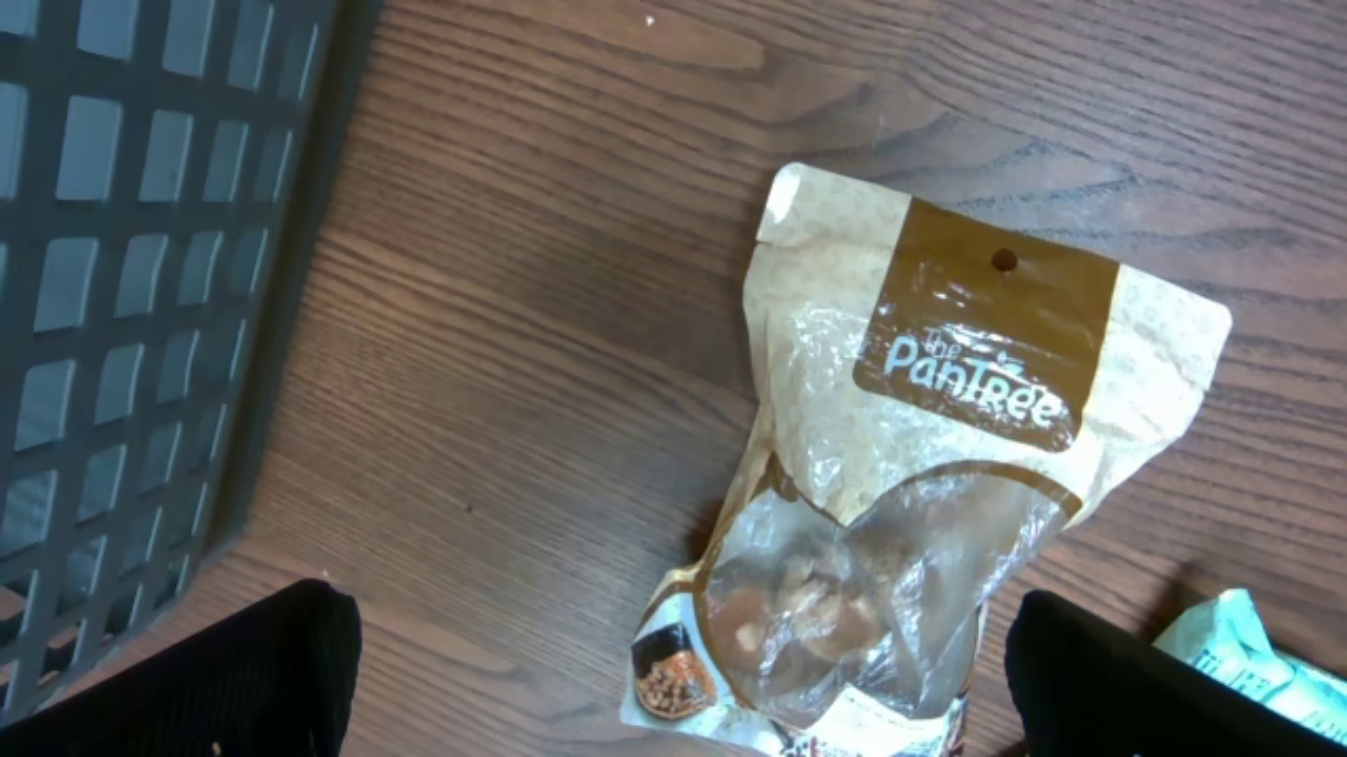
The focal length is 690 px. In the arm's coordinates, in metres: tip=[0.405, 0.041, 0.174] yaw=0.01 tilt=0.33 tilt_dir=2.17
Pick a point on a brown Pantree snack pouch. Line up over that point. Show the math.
Brown Pantree snack pouch: at (983, 366)
Spot straight below the gripper: (755, 398)
Error right in the picture ≈ 0.072 m
Error up in the picture ≈ 0.017 m
Picture right, in the arm's axes = (cos(yaw), sin(yaw)) = (cos(0.01), sin(0.01)) = (1.000, 0.010)
Picture up, in the arm's axes = (-sin(yaw), cos(yaw)) = (-0.010, 1.000)
Move = error right × picture right + error up × picture up = 0.072 × (1.000, 0.010) + 0.017 × (-0.010, 1.000) = (0.072, 0.018) m
Target = tip + move = (0.405, 0.041) + (0.072, 0.018) = (0.477, 0.059) m
Distance to move = √(0.072² + 0.018²) = 0.074 m
Lined up before the move (within 0.02 m)? 0.074 ≥ 0.02, so no
